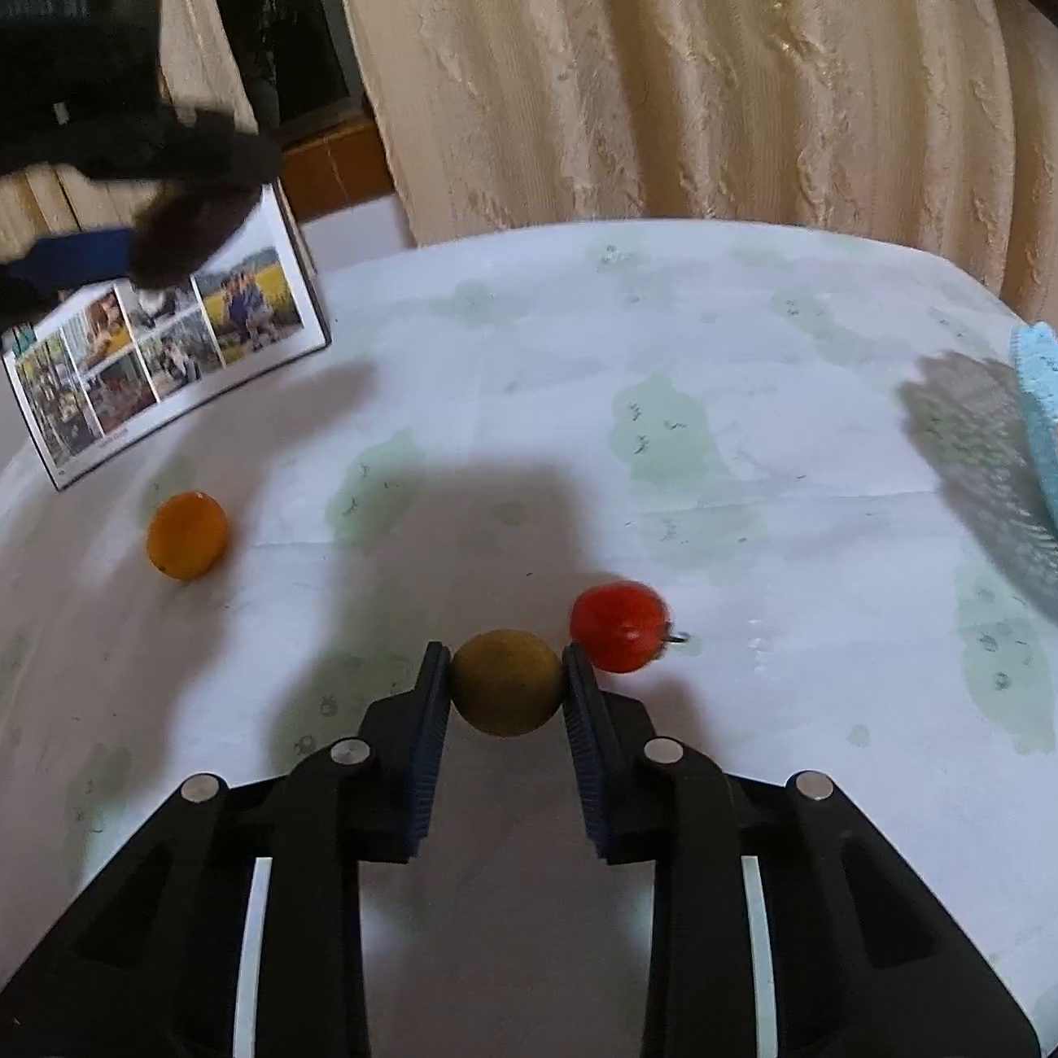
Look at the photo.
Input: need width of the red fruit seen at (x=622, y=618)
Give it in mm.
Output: 26 mm
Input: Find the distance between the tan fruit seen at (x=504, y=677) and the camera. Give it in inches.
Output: 4.3 in
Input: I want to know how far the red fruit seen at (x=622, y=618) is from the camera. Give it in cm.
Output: 12.3 cm
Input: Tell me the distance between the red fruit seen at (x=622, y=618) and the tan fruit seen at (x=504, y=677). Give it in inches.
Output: 1.4 in
